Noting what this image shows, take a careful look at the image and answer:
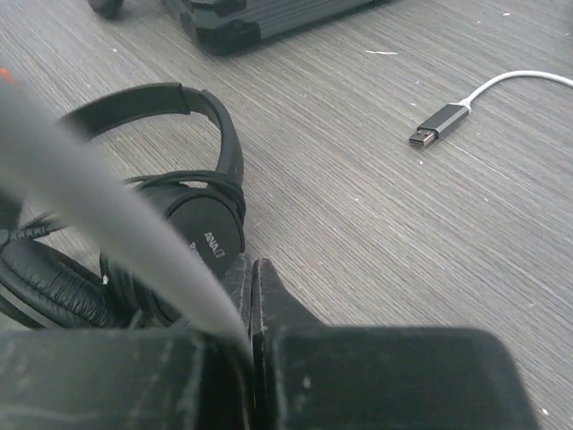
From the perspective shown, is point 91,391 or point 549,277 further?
point 549,277

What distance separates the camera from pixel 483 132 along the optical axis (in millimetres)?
273

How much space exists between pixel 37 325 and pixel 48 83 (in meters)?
0.238

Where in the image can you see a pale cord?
(64,179)

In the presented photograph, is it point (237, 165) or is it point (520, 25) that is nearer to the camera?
point (237, 165)

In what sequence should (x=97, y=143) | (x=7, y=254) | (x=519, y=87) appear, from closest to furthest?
(x=7, y=254) < (x=97, y=143) < (x=519, y=87)

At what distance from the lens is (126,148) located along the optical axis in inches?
10.27

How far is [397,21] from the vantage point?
0.341 metres

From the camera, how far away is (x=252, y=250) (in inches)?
8.71

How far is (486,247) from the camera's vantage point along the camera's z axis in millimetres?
226

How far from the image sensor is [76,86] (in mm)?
294

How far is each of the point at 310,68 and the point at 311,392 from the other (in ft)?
1.000

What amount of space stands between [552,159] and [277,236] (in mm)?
186

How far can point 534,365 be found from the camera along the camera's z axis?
7.56 inches

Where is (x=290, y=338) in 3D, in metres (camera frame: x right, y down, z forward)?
(0.000, 0.011, 0.034)

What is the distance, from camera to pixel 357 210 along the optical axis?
237 millimetres

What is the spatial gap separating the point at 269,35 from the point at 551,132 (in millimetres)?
215

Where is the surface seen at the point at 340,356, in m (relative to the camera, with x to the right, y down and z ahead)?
(0.005, 0.012, 0.033)

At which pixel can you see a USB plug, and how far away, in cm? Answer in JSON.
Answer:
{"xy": [438, 124], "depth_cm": 26.1}
